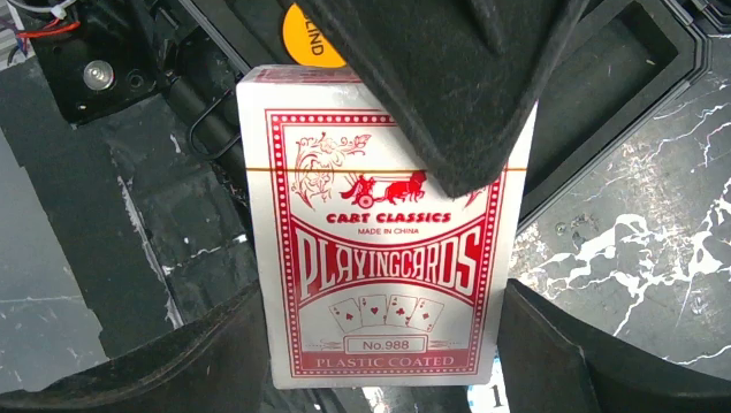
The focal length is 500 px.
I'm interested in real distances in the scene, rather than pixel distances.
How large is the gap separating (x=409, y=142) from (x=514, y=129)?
23mm

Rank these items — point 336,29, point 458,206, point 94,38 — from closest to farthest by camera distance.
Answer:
1. point 336,29
2. point 458,206
3. point 94,38

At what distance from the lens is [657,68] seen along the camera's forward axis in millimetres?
286

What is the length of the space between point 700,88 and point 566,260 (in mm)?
144

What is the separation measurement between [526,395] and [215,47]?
279 millimetres

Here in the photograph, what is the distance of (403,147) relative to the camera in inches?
4.36

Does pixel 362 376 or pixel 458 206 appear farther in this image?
pixel 362 376

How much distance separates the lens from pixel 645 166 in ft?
1.045

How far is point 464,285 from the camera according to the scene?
0.422 ft

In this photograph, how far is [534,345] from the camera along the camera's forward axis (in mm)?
102

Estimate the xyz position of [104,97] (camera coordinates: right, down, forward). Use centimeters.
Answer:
(-17.2, -7.2, 34.0)

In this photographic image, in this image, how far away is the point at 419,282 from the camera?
128mm

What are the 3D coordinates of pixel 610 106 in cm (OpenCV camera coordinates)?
(14.6, -6.0, 29.0)

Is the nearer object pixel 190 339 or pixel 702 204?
pixel 190 339

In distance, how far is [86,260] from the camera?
34.1cm

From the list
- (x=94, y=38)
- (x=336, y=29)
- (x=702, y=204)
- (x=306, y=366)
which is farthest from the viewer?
(x=94, y=38)

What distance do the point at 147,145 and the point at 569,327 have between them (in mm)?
317

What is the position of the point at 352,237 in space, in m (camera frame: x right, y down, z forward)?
(-0.003, 0.008, 0.122)

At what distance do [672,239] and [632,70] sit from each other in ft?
0.375

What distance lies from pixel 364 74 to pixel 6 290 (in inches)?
14.16

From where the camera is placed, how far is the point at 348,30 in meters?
0.085

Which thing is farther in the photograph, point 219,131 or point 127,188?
point 127,188

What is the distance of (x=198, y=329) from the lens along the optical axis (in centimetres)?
10.2
